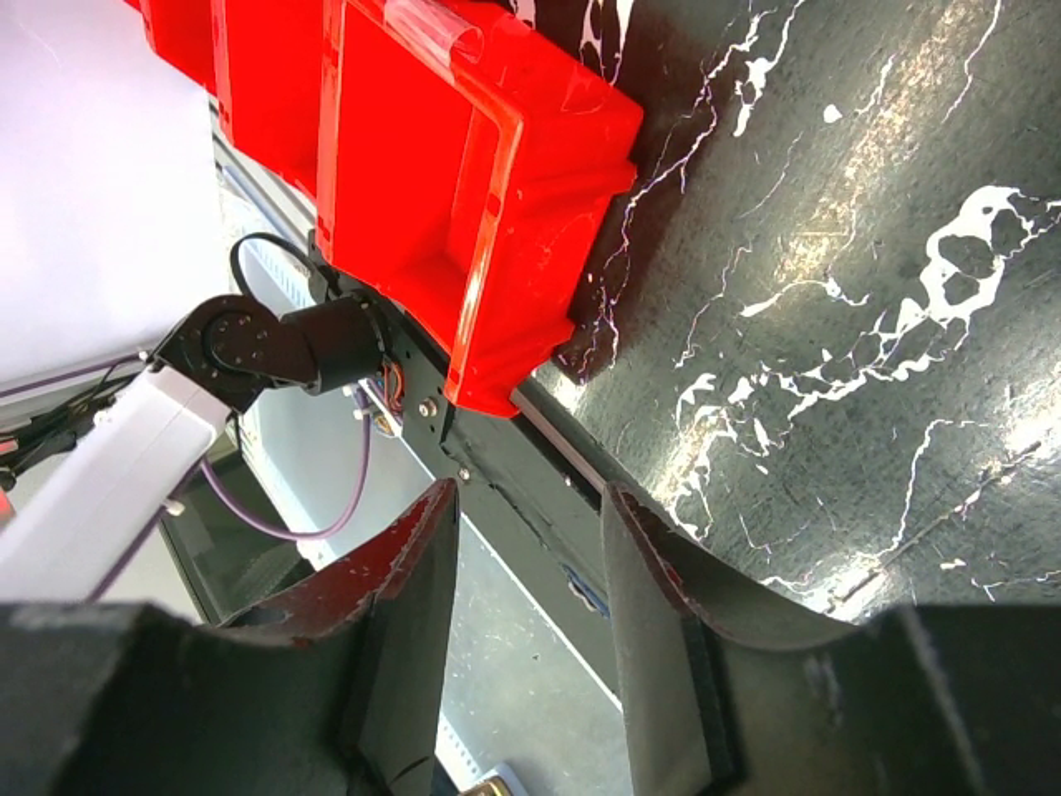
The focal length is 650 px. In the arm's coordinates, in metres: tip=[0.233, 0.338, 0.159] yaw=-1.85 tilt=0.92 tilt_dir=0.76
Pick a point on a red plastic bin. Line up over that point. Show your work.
Red plastic bin: pixel (473, 166)
Spot straight below the gripper: (833, 336)
Gap right in the image ≈ -0.204 m
Gap up in the image ≈ 0.043 m
Image right, in the arm's axes = (cos(yaw), sin(yaw)) = (cos(-1.85), sin(-1.85)) = (-0.276, -0.961)
Image up, in the arm's axes = (-sin(yaw), cos(yaw)) = (0.961, -0.276)
Move = gap right * image right + gap up * image up = -0.204 * (-0.276, -0.961) + 0.043 * (0.961, -0.276) = (0.098, 0.184) m
Target = tip + move = (0.233, 0.338) + (0.098, 0.184) = (0.331, 0.522) m
Distance to move = sqrt(0.098^2 + 0.184^2) = 0.208 m
Lined up before moving (within 0.02 m)? 0.208 >= 0.02, so no
